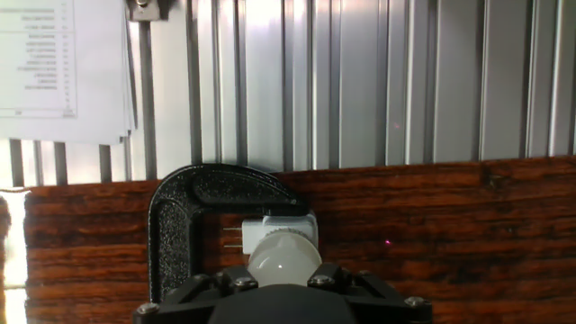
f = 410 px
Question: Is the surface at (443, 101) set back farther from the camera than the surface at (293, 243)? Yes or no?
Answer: Yes.

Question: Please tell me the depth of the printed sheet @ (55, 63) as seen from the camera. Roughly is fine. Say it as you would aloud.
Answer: Fourteen inches.

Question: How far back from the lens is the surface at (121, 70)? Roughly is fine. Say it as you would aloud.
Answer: Fourteen inches.

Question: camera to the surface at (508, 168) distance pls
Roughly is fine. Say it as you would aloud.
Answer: Fourteen inches.

